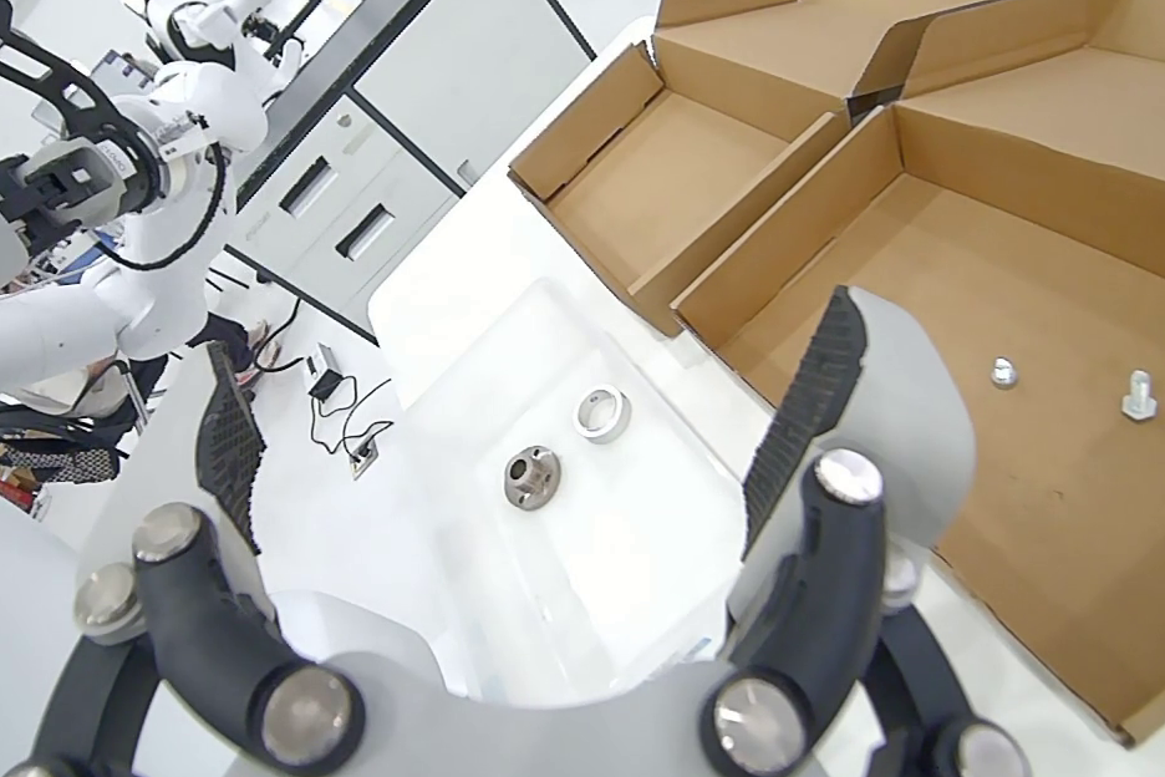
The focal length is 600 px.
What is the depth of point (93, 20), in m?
5.128
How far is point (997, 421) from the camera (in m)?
0.329
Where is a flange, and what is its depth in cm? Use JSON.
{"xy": [533, 473], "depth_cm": 50.1}
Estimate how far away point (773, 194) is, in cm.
46.1
